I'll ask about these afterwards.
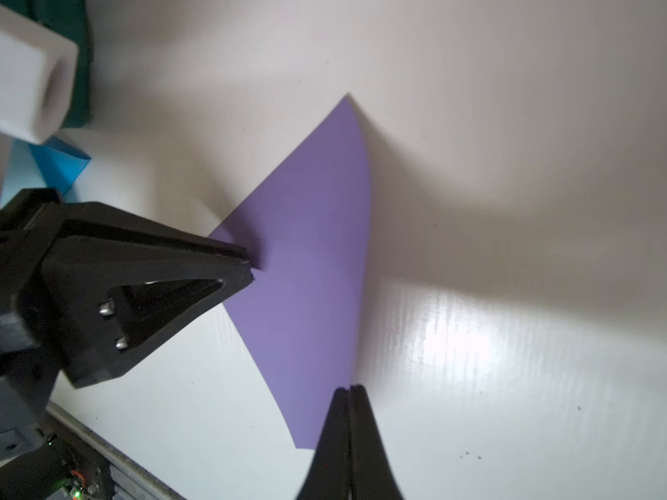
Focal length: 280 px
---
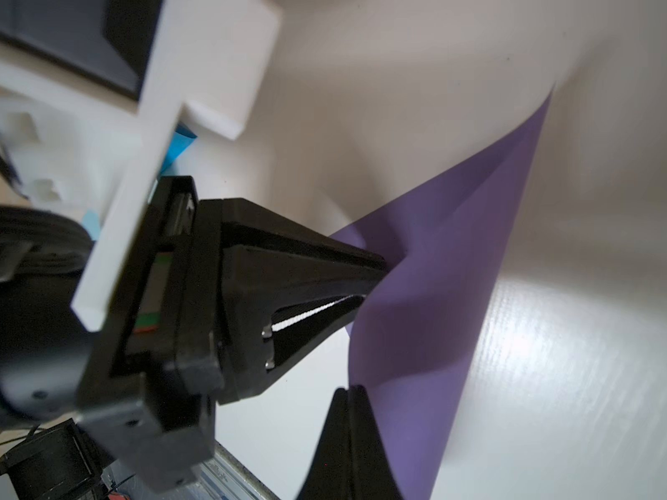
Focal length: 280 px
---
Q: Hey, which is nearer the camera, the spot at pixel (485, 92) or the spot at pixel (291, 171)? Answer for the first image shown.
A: the spot at pixel (485, 92)
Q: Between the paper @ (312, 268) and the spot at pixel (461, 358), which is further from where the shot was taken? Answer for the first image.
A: the paper @ (312, 268)
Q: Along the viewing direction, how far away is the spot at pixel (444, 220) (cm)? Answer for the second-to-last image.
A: 11.5 centimeters
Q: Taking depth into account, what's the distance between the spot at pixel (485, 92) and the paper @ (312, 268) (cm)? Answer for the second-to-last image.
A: 10.3 centimeters
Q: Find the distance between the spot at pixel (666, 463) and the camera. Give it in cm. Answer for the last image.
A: 10.1 centimeters
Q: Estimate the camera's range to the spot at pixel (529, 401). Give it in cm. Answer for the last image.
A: 12.2 centimeters
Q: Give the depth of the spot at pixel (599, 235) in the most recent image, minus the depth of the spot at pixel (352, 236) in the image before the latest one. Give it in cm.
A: -3.8 centimeters
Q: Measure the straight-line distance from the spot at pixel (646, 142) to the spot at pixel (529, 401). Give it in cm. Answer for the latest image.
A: 10.2 centimeters
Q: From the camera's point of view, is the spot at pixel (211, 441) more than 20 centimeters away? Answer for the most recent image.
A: no
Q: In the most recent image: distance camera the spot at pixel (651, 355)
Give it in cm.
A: 9.6 centimeters
